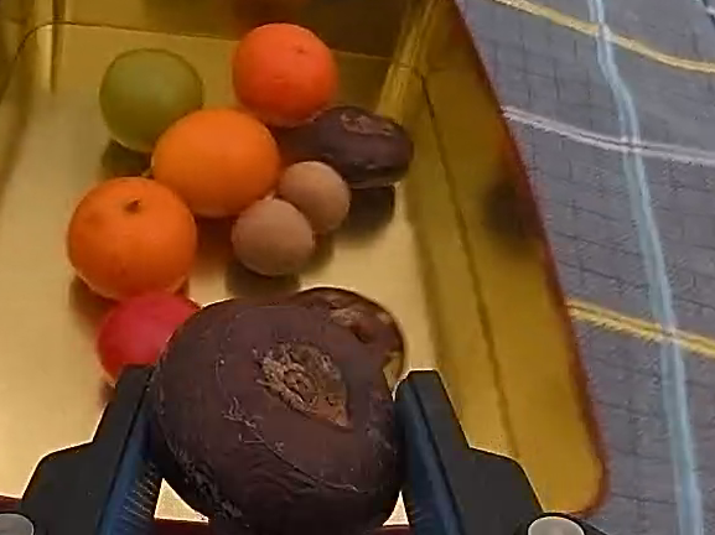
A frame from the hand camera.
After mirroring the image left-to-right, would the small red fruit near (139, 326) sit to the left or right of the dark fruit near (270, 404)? right
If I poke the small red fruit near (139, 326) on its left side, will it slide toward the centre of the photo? yes
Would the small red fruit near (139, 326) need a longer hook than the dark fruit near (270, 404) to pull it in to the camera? yes
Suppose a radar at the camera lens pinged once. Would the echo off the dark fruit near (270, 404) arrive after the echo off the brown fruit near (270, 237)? no
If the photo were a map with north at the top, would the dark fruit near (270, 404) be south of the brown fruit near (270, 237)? yes
